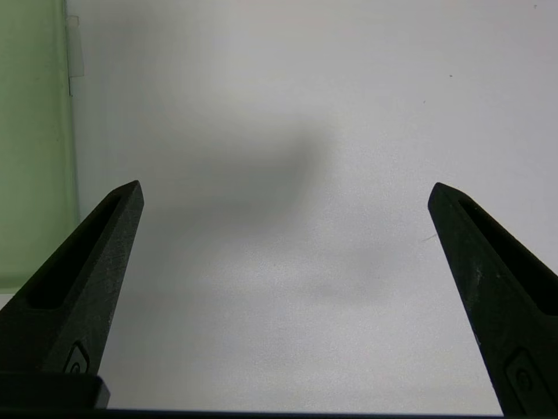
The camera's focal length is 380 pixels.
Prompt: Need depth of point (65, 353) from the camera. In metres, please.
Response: Approximately 0.064 m.

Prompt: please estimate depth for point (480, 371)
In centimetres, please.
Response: Approximately 22.8 cm.

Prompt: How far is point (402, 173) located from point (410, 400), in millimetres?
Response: Approximately 132 mm.

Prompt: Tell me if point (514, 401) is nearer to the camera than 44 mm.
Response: Nope.

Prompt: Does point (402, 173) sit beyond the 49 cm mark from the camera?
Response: Nope.

